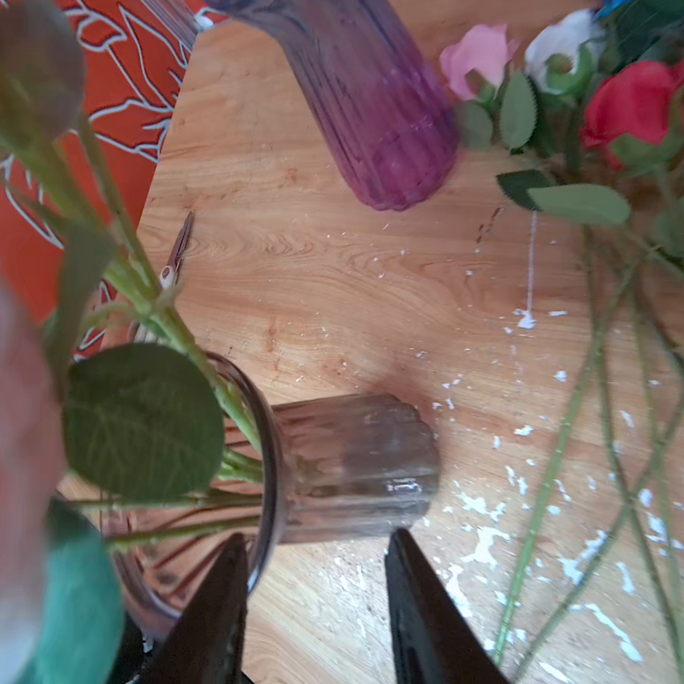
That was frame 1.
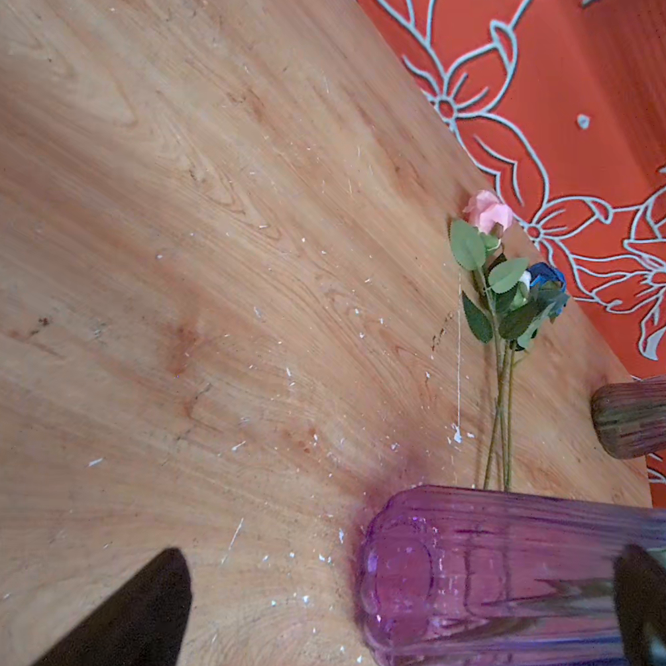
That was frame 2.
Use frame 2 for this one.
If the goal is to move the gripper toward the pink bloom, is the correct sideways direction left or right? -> Right
